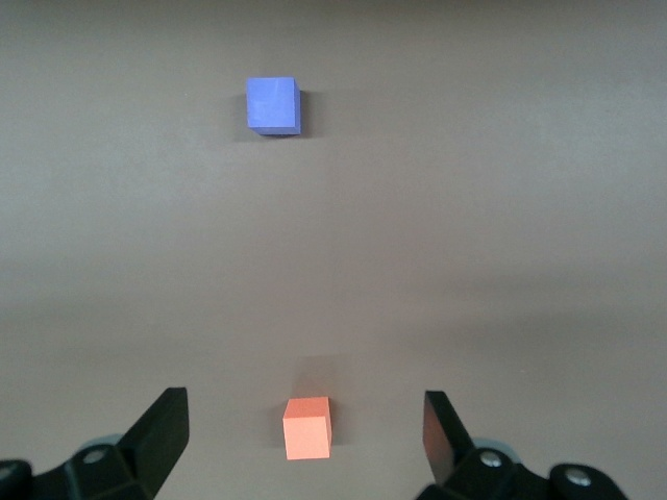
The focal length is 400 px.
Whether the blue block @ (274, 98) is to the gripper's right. No
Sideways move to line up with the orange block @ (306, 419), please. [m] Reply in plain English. To line the gripper up with the orange block @ (306, 419), it needs to move 0.027 m left.
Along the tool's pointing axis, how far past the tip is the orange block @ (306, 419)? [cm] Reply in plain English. The approach-axis offset between the TCP and the orange block @ (306, 419) is 37.6 cm.
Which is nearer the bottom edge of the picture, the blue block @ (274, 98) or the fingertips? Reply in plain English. The fingertips are nearer the bottom of the picture than the blue block @ (274, 98).
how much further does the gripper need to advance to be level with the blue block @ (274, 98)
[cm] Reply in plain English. In the gripper's forward direction, the gap from the tips to the blue block @ (274, 98) measures 36.3 cm.
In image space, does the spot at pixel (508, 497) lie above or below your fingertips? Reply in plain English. The spot at pixel (508, 497) appears below the fingertips in the photo.
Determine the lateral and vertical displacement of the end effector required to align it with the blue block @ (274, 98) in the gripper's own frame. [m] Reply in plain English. To line the gripper up with the blue block @ (274, 98) in its own frame, it should move 0.062 m left and 0.210 m up.
